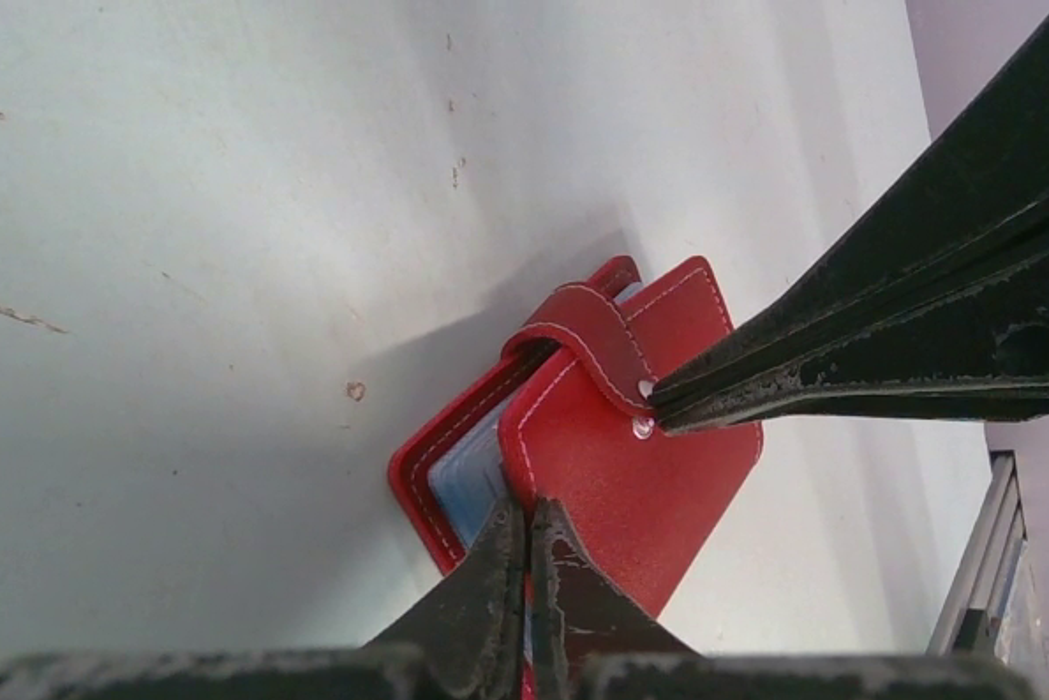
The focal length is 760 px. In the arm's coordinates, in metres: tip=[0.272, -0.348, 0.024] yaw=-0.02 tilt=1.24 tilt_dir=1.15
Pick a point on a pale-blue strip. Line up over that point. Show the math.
Pale-blue strip: at (466, 482)
Where the gripper would land: (464, 519)
Offset right in the image ≈ -0.013 m
Offset up in the image ≈ 0.006 m
Image right, in the arm's axes = (cos(yaw), sin(yaw)) = (cos(-0.02), sin(-0.02)) = (1.000, -0.020)
Image up, in the arm's axes = (-sin(yaw), cos(yaw)) = (0.020, 1.000)
Move = offset right × image right + offset up × image up = -0.013 × (1.000, -0.020) + 0.006 × (0.020, 1.000) = (-0.013, 0.006) m
Goal = tip + move = (0.272, -0.348) + (-0.013, 0.006) = (0.259, -0.342) m
Length of the move = √((-0.013)² + 0.006²) = 0.014 m
Lined up already (within 0.02 m)? 0.014 < 0.02, so yes
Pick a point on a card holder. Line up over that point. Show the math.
Card holder: at (642, 485)
Where the gripper would land: (464, 519)
Offset right in the image ≈ 0.032 m
Offset up in the image ≈ 0.008 m
Image right, in the arm's axes = (cos(yaw), sin(yaw)) = (cos(-0.02), sin(-0.02)) = (1.000, -0.020)
Image up, in the arm's axes = (-sin(yaw), cos(yaw)) = (0.020, 1.000)
Move = offset right × image right + offset up × image up = 0.032 × (1.000, -0.020) + 0.008 × (0.020, 1.000) = (0.032, 0.007) m
Goal = tip + move = (0.272, -0.348) + (0.032, 0.007) = (0.304, -0.341) m
Length of the move = √(0.032² + 0.007²) = 0.033 m
Lined up already (within 0.02 m)? 0.033 ≥ 0.02, so no
